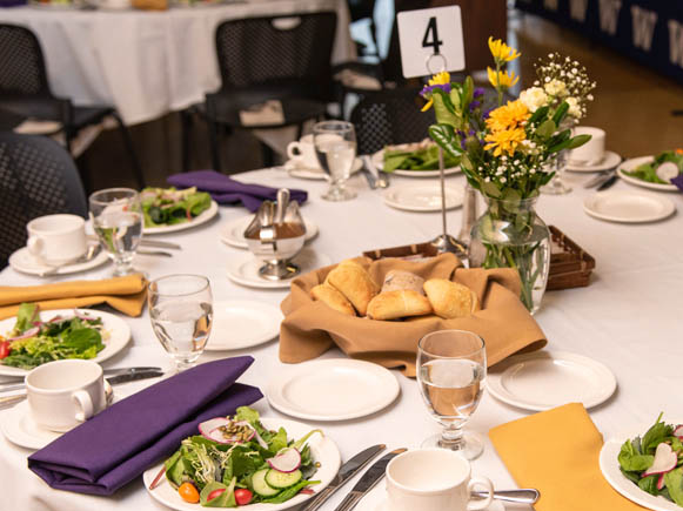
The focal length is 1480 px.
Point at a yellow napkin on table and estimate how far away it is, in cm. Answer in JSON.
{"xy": [578, 488], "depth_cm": 147.7}
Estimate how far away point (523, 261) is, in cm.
185.8
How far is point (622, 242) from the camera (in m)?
2.165
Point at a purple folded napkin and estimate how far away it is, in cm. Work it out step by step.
Location: (141, 428)
Opposite edges: (45, 479), (252, 360)
Span in pixels = √((252 − 45)² + (479 − 360)²) = 239 px
Physical span ≈ 24.9 cm
Depth = focal length × physical span / span in pixels = 1480 × 24.9 / 239 = 154.2 cm
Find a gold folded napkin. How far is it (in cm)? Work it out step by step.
Location: (407, 331)
Opposite edges: (282, 324), (524, 310)
Span in pixels = √((524 − 282)² + (324 − 310)²) = 242 px
Physical span ≈ 28.6 cm
Depth = focal length × physical span / span in pixels = 1480 × 28.6 / 242 = 174.9 cm
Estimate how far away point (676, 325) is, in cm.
186.0
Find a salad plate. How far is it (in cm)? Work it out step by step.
Location: (256, 509)
Opposite edges: (155, 499), (339, 455)
Span in pixels = √((339 − 155)² + (499 − 455)²) = 189 px
Physical span ≈ 19.3 cm
Depth = focal length × physical span / span in pixels = 1480 × 19.3 / 189 = 151.1 cm
